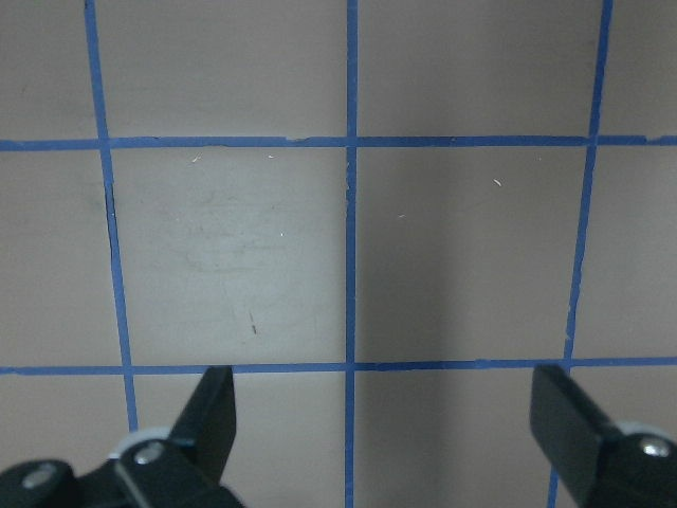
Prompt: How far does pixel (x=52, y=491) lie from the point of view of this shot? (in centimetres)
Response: approximately 8.8 cm

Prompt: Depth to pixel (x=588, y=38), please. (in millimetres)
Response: approximately 469 mm

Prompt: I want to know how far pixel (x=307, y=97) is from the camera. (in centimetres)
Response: approximately 47.3 cm

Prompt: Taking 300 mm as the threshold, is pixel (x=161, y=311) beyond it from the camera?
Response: yes

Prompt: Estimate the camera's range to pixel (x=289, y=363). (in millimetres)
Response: approximately 535 mm

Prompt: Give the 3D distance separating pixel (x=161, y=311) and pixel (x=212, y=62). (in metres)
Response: approximately 0.255 m

